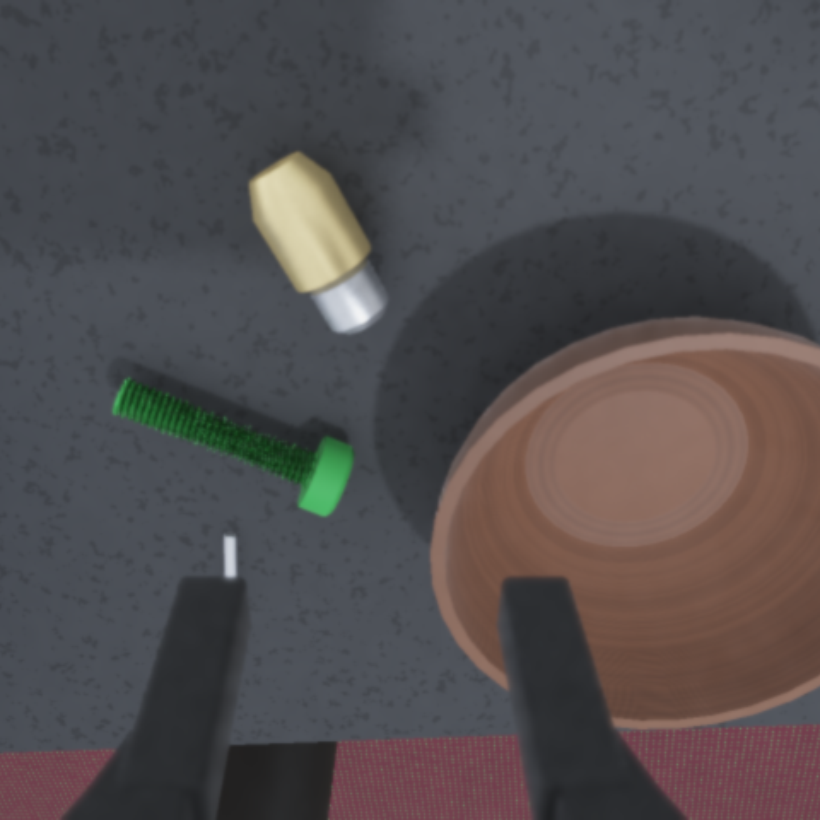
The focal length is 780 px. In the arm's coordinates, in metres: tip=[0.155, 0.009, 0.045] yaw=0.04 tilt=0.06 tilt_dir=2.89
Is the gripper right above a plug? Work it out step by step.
Plug: pixel (318, 241)
Going straight down, the gripper lands at: (400, 300)
Error right in the image ~ -0.016 m
Error up in the image ~ 0.020 m
Image right, in the arm's axes = (cos(yaw), sin(yaw)) = (cos(0.04), sin(0.04)) = (0.999, 0.040)
Image up, in the arm's axes = (-sin(yaw), cos(yaw)) = (-0.040, 0.999)
Move = error right * image right + error up * image up = -0.016 * (0.999, 0.040) + 0.020 * (-0.040, 0.999) = (-0.017, 0.019) m
Target = tip + move = (0.155, 0.009) + (-0.017, 0.019) = (0.138, 0.028) m
Distance to move = sqrt((-0.017)**2 + 0.019**2) = 0.025 m
Lined up (within 0.02 m)? 0.025 >= 0.02, so no
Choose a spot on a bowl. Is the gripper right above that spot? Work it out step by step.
Bowl: pixel (692, 515)
Going straight down, the gripper lands at: (400, 300)
Error right in the image ~ 0.077 m
Error up in the image ~ -0.055 m
Image right, in the arm's axes = (cos(yaw), sin(yaw)) = (cos(0.04), sin(0.04)) = (0.999, 0.040)
Image up, in the arm's axes = (-sin(yaw), cos(yaw)) = (-0.040, 0.999)
Move = error right * image right + error up * image up = 0.077 * (0.999, 0.040) + (-0.055) * (-0.040, 0.999) = (0.079, -0.052) m
Target = tip + move = (0.155, 0.009) + (0.079, -0.052) = (0.234, -0.043) m
Distance to move = sqrt(0.079**2 + (-0.052)**2) = 0.095 m
Lined up (within 0.02 m)? 0.095 >= 0.02, so no
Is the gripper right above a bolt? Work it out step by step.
Bolt: pixel (296, 465)
Going straight down, the gripper lands at: (400, 300)
Error right in the image ~ -0.025 m
Error up in the image ~ -0.039 m
Image right, in the arm's axes = (cos(yaw), sin(yaw)) = (cos(0.04), sin(0.04)) = (0.999, 0.040)
Image up, in the arm's axes = (-sin(yaw), cos(yaw)) = (-0.040, 0.999)
Move = error right * image right + error up * image up = -0.025 * (0.999, 0.040) + (-0.039) * (-0.040, 0.999) = (-0.023, -0.040) m
Target = tip + move = (0.155, 0.009) + (-0.023, -0.040) = (0.132, -0.031) m
Distance to move = sqrt((-0.023)**2 + (-0.040)**2) = 0.046 m
Lined up (within 0.02 m)? 0.046 >= 0.02, so no
